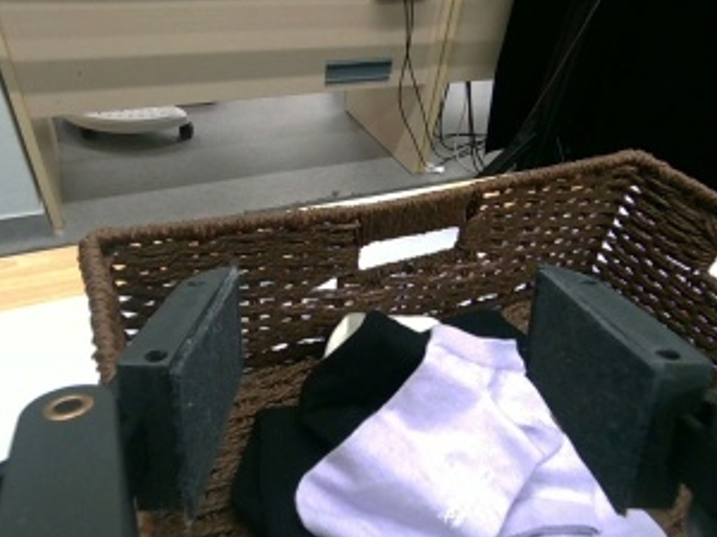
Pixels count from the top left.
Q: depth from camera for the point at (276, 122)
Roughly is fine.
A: 2.16 m
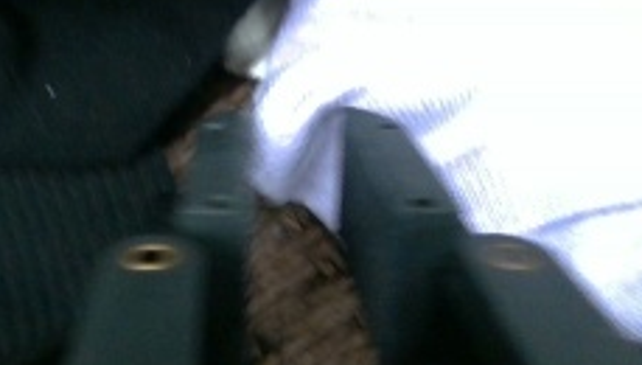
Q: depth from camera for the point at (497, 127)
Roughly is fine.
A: 0.10 m
